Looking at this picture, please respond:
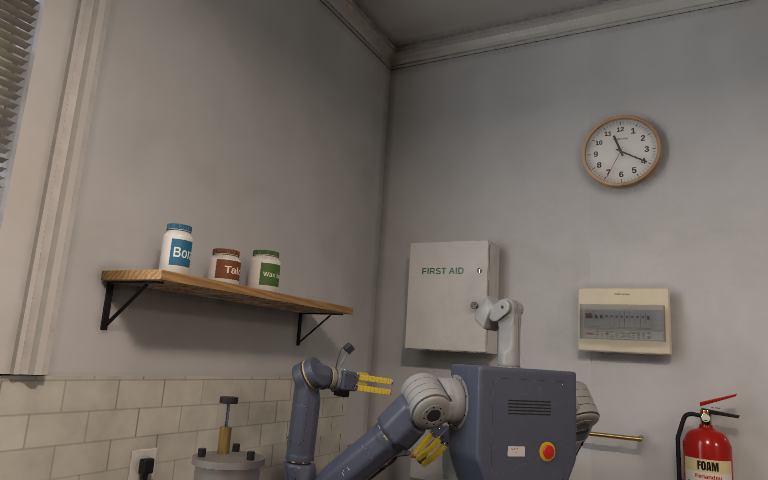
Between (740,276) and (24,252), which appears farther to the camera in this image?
(740,276)

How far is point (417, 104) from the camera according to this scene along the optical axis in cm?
289.1

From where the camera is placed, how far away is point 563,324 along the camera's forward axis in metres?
2.352

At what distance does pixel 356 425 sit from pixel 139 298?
130.3 cm

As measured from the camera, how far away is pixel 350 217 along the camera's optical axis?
8.541 feet

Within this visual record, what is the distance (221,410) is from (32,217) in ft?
2.750

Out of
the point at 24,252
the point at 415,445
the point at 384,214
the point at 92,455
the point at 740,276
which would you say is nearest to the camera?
the point at 24,252

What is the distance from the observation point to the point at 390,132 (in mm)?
2932

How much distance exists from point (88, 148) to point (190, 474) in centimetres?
97.6

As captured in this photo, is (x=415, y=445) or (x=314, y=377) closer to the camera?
(x=314, y=377)

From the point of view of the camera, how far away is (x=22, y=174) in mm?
1316

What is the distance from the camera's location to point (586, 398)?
1.648 meters

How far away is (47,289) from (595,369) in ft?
6.165

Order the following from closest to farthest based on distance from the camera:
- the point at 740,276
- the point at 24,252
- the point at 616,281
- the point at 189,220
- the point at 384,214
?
the point at 24,252
the point at 189,220
the point at 740,276
the point at 616,281
the point at 384,214

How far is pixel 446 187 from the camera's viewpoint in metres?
2.723

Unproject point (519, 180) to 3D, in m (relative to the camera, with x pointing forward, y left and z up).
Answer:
(2.563, -0.594, 0.261)

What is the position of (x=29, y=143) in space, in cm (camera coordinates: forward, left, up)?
(133.3, 80.9, 22.0)

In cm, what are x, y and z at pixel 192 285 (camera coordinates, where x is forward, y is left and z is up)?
(148.5, 48.7, -11.6)

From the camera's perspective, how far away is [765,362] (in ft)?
6.602

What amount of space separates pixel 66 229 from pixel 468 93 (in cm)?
192.7

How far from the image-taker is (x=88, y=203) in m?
1.477

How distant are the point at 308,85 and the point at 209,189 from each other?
0.728 m
